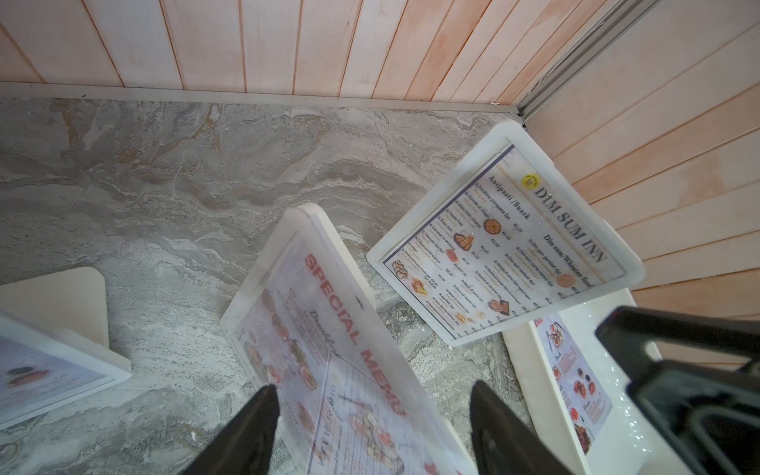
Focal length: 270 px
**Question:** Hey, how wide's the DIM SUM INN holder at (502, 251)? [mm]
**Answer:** 216 mm

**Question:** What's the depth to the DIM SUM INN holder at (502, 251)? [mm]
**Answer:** 257 mm

